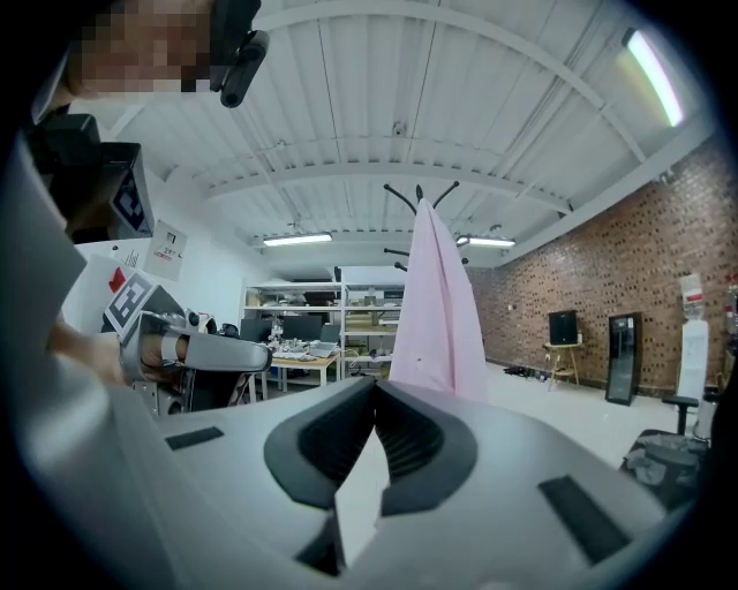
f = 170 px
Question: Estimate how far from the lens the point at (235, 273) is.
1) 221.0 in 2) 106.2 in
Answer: 2) 106.2 in

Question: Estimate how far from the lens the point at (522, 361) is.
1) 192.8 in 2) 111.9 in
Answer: 2) 111.9 in

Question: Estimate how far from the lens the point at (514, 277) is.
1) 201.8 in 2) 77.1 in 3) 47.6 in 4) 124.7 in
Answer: 4) 124.7 in

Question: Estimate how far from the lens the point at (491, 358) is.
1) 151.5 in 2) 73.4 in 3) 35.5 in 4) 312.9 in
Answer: 1) 151.5 in

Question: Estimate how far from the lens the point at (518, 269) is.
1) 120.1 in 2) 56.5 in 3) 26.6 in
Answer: 1) 120.1 in

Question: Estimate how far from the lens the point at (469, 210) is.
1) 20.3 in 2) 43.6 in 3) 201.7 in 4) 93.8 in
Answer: 4) 93.8 in

